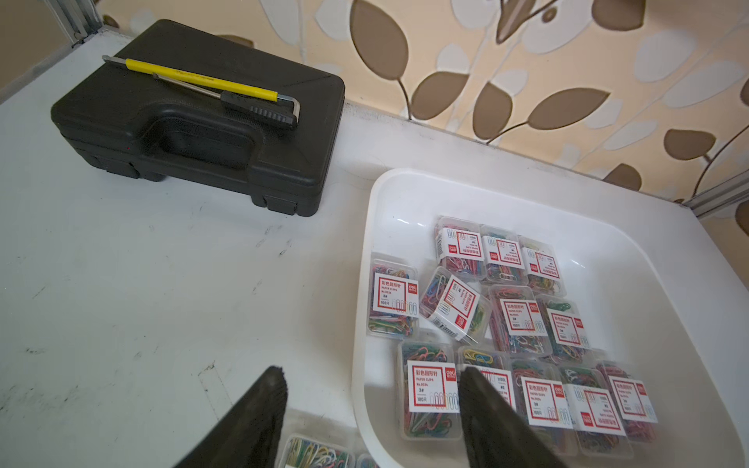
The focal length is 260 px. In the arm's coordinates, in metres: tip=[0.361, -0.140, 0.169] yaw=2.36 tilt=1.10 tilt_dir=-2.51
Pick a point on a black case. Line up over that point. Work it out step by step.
Black case: pixel (146, 129)
Where the gripper would land: (318, 407)
Gap right in the image ≈ -0.187 m
Gap up in the image ≈ 0.197 m
Image right, in the arm's axes = (cos(yaw), sin(yaw)) = (cos(2.36), sin(2.36)) = (-0.710, 0.704)
Image up, in the arm's axes = (-sin(yaw), cos(yaw)) = (-0.704, -0.710)
Move = gap right × image right + gap up × image up = -0.187 × (-0.710, 0.704) + 0.197 × (-0.704, -0.710) = (-0.006, -0.272) m
Goal = tip + move = (0.361, -0.140) + (-0.006, -0.272) = (0.355, -0.412) m
Length of the move = √((-0.006)² + (-0.272)²) = 0.272 m
Lined up before moving (within 0.02 m)? 0.272 ≥ 0.02, so no
